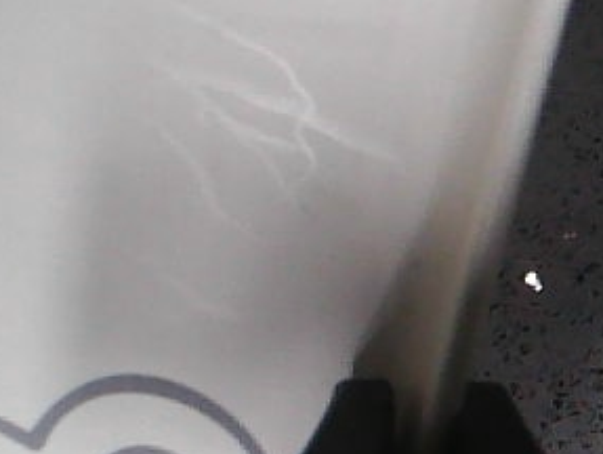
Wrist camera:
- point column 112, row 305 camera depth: 136 mm
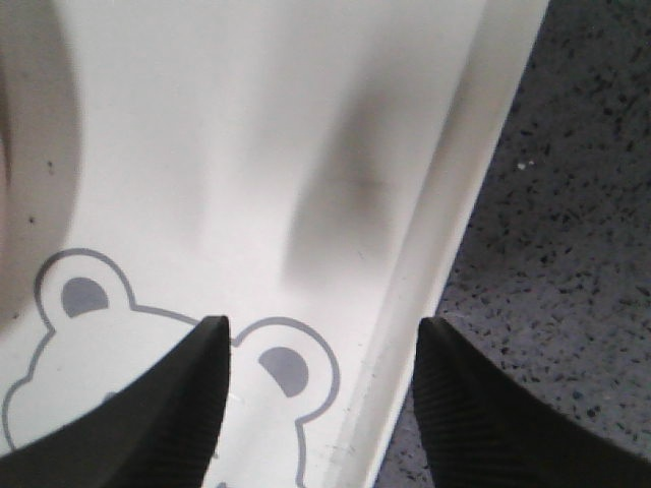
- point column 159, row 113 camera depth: 153 mm
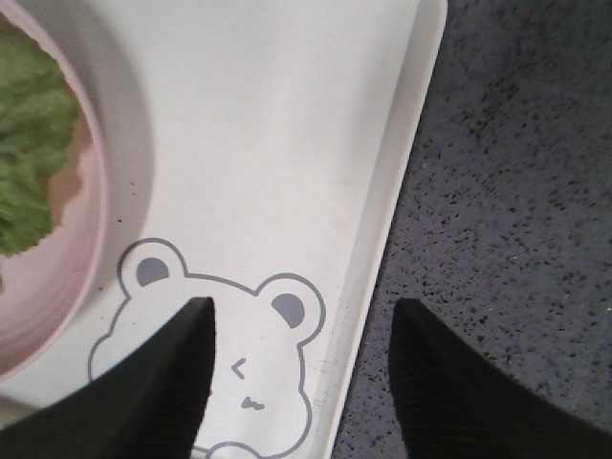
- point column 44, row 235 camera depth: 232 mm
